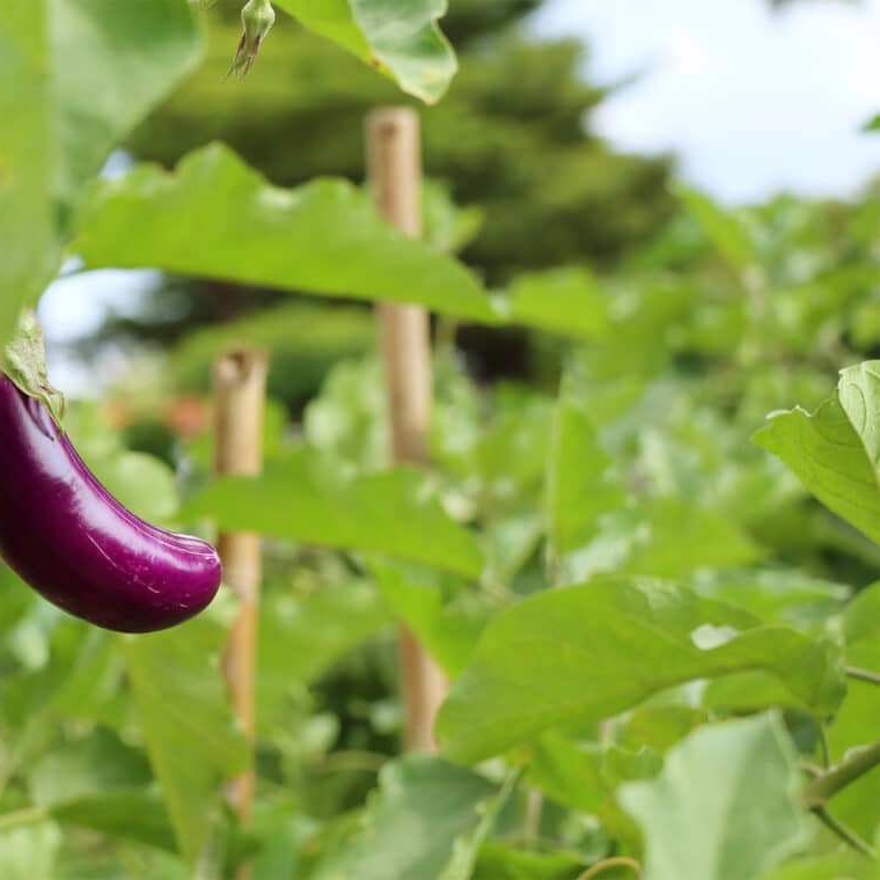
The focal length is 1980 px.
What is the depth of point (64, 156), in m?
0.509
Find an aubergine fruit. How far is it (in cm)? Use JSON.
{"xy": [65, 511], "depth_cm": 66.8}
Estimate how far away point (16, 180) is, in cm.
50.0
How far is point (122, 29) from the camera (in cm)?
53.9
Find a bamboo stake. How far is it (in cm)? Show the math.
Pixel: (404, 371)
Edges: (393, 107), (425, 746)
Size in pixels = sqrt((425 - 393)^2 + (746 - 107)^2) = 640 px
Physical size ≈ 55.1 cm
Depth = focal length * physical size / size in pixels = 1980 * 55.1 / 640 = 170.5 cm
